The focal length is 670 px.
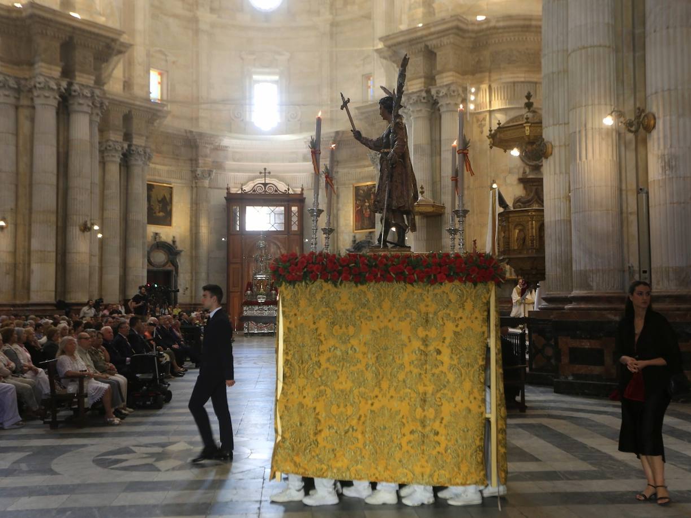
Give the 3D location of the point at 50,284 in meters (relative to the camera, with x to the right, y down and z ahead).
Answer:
(-8.64, 0.74, 19.71)

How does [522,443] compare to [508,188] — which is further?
[508,188]

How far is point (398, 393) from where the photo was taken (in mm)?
5336

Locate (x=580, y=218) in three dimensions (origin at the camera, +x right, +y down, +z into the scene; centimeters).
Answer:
(395, -68, 1120)

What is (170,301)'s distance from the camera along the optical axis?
91.9 ft

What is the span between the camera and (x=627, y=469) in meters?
6.18

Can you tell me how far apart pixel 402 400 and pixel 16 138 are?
18281 mm

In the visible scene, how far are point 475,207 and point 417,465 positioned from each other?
16584 mm

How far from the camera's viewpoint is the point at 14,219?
1953 centimetres

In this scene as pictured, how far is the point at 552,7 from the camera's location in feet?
41.8

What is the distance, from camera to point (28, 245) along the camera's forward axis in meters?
19.7

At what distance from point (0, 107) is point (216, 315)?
16.4 metres

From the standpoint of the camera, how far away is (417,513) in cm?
503

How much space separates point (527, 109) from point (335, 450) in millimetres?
10864

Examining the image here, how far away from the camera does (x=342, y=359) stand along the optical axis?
543cm

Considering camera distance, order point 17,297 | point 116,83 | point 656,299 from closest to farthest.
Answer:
point 656,299 < point 17,297 < point 116,83

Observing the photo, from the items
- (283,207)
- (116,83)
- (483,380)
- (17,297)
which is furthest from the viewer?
(283,207)

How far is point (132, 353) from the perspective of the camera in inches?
432

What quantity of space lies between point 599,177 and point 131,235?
19.8 m

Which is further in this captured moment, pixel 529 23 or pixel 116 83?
pixel 116 83

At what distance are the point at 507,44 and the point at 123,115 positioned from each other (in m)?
14.3

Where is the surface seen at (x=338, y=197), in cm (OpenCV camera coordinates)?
(-30, -280, 3033)
